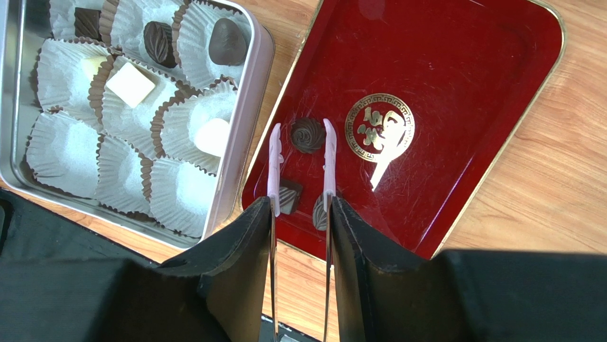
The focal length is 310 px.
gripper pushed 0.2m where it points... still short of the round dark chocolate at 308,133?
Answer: No.
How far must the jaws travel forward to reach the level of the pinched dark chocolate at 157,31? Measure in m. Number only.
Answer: 0.156
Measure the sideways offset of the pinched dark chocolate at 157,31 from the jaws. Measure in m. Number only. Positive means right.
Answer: -0.113
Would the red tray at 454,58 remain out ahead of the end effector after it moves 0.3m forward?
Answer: No.
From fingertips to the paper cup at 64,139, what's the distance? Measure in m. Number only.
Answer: 0.262
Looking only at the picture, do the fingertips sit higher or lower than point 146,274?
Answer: Higher.
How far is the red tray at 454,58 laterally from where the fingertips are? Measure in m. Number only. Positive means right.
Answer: +0.118
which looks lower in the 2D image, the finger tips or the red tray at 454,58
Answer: The finger tips.
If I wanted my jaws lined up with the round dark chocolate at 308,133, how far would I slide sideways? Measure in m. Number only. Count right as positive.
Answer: +0.008
